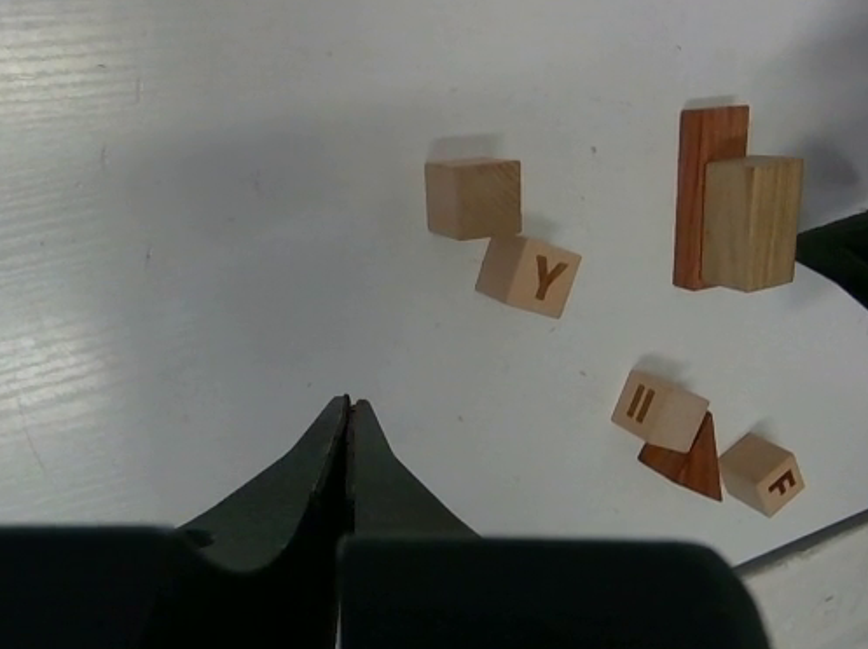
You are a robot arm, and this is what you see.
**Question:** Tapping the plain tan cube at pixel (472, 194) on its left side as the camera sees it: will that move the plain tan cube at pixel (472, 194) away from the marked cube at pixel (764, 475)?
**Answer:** no

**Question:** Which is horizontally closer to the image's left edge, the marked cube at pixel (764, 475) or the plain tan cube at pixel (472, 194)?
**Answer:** the plain tan cube

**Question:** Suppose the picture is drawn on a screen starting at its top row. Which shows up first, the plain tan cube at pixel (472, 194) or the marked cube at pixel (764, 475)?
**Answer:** the plain tan cube

